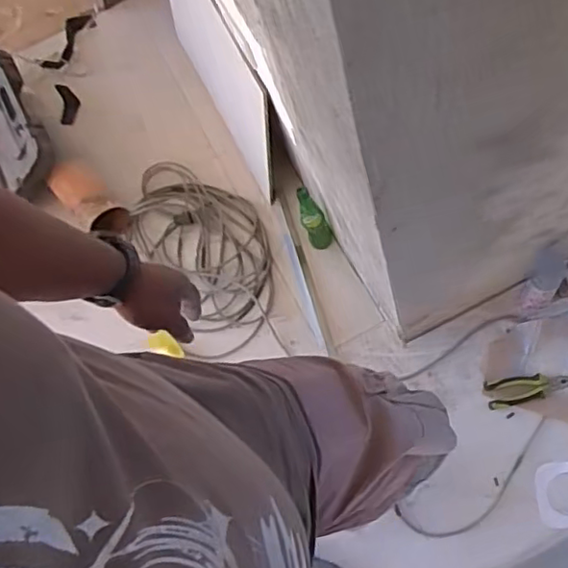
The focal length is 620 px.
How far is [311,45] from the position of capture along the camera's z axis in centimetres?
60.0

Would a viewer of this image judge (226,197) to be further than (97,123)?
No

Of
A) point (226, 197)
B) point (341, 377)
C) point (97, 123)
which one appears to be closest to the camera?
point (341, 377)

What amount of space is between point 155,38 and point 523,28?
138.9 cm

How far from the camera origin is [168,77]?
177.8 cm

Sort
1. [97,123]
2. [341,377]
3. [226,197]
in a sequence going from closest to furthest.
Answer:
[341,377] < [226,197] < [97,123]

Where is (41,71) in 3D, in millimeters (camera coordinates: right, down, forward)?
(-617, -562, 1826)

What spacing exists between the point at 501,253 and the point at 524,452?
0.437m

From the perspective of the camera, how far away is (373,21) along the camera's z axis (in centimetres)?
50.1

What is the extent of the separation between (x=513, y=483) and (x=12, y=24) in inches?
73.19

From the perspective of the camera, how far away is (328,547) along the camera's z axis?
1290 mm

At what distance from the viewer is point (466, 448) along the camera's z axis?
1.269 metres

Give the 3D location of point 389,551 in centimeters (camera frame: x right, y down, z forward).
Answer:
(22.8, 56.2, 125.7)

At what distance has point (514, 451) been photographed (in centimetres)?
123.8

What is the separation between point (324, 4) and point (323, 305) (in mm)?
1008

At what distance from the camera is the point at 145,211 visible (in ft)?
5.334

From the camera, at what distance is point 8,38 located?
202.3cm

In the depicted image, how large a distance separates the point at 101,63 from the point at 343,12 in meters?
1.479

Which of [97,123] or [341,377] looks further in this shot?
[97,123]

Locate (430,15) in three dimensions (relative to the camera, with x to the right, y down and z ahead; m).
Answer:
(0.128, -0.227, 0.519)

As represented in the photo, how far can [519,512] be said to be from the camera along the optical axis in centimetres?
119.5

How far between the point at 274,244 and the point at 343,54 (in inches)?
40.06
